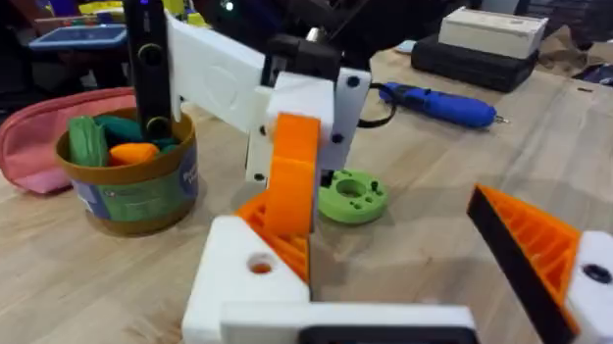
Would you say the green-rimmed bucket at <143, 194> or the pink pouch at <34, 135> is farther from the camera?
=> pink pouch
How far off is the point at <68, 173> from whoever took this picture? Report lengths in centimetres.
=> 34.8
Depth check: which is nearer the camera, the blue screwdriver at <436, 103> or the orange carrot toy at <133, 152>?
=> orange carrot toy
Let me know how far beyond the green pepper toy at <86, 139> the green disc at <350, 196> sits along the viewing direction. Report lengths in centimetres.
=> 7.2
Could you estimate how far the point at <504, 107> is from the camera? Report lengths in centimetres.
=> 68.1
How far does the camera sit from the point at <185, 269>? Report lengths in centimetres.
=> 36.1
